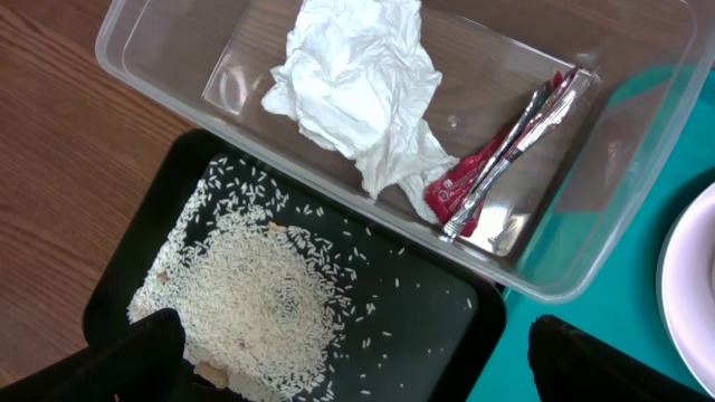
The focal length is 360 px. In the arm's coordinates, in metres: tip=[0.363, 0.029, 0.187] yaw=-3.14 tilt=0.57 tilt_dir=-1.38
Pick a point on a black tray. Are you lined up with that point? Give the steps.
Black tray: pixel (422, 313)
Spot straight below the gripper: (385, 269)
Error right in the picture ≈ 0.029 m
Error up in the picture ≈ -0.033 m
Picture right, in the arm's axes = (cos(yaw), sin(yaw)) = (cos(-3.14), sin(-3.14)) = (-1.000, -0.002)
Picture up, in the arm's axes = (-sin(yaw), cos(yaw)) = (0.002, -1.000)
Move = error right × picture right + error up × picture up = 0.029 × (-1.000, -0.002) + (-0.033) × (0.002, -1.000) = (-0.029, 0.033) m
New position = tip + move = (0.363, 0.029) + (-0.029, 0.033) = (0.334, 0.062) m
Length of the move = √((-0.029)² + 0.033²) = 0.044 m
Lined up (within 0.02 m)? 0.044 ≥ 0.02, so no
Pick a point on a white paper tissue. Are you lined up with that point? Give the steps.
White paper tissue: pixel (359, 78)
Spot straight below the gripper: (385, 269)
Error right in the picture ≈ -0.019 m
Error up in the picture ≈ 0.141 m
Picture right, in the arm's axes = (cos(yaw), sin(yaw)) = (cos(-3.14), sin(-3.14)) = (-1.000, -0.002)
Picture up, in the arm's axes = (-sin(yaw), cos(yaw)) = (0.002, -1.000)
Move = error right × picture right + error up × picture up = -0.019 × (-1.000, -0.002) + 0.141 × (0.002, -1.000) = (0.019, -0.141) m
New position = tip + move = (0.363, 0.029) + (0.019, -0.141) = (0.382, -0.112) m
Length of the move = √(0.019² + (-0.141)²) = 0.142 m
Lined up (within 0.02 m)? 0.142 ≥ 0.02, so no
